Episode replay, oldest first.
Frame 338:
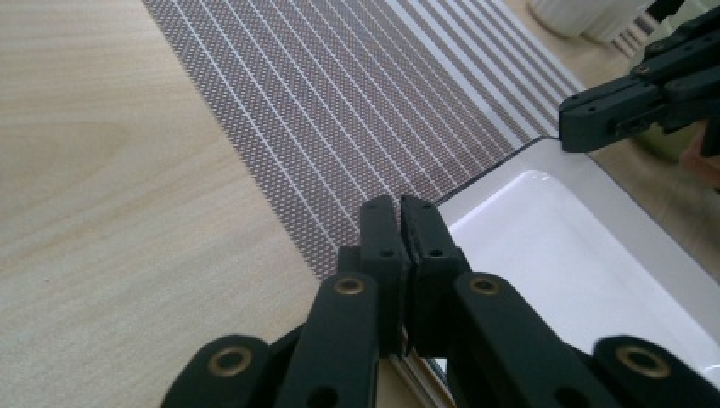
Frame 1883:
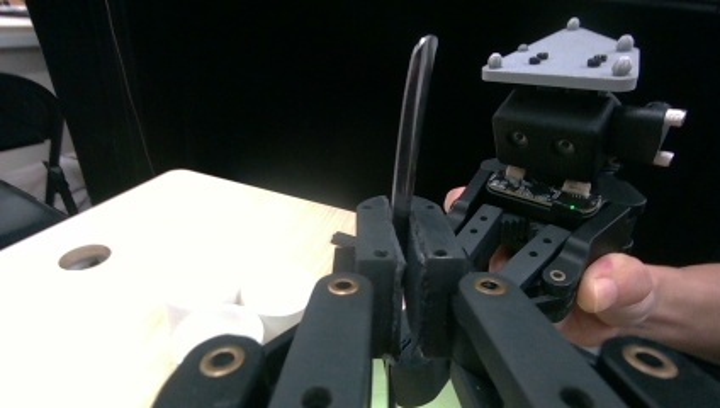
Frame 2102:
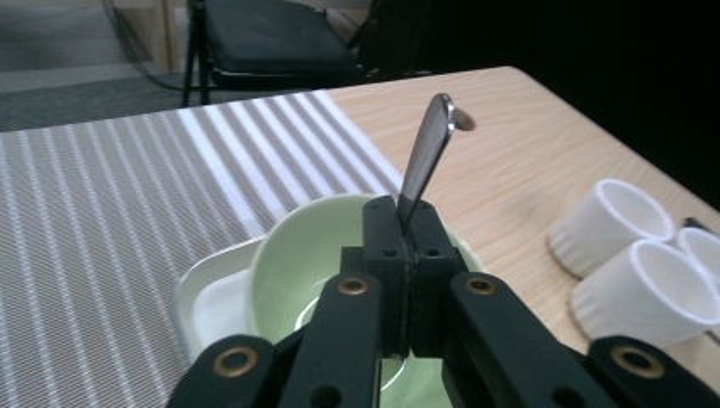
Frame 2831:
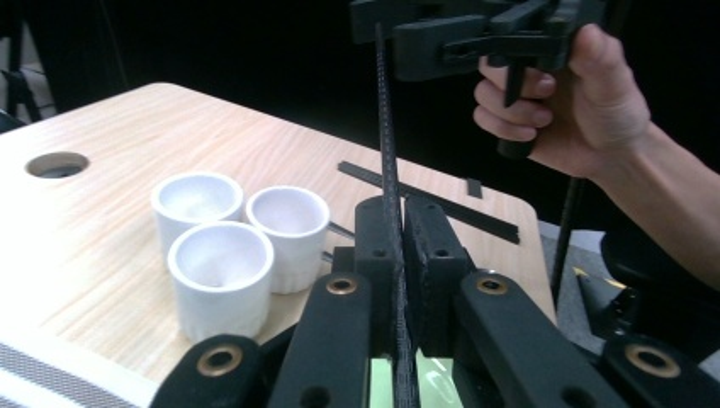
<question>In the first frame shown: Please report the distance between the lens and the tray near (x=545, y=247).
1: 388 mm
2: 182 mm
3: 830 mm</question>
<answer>2</answer>
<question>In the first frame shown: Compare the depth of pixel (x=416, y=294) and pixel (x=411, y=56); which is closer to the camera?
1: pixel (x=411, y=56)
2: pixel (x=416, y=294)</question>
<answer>2</answer>
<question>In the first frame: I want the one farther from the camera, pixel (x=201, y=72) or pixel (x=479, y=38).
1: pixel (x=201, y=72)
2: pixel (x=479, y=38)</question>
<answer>2</answer>
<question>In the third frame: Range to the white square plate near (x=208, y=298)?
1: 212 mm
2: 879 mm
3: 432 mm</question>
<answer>1</answer>
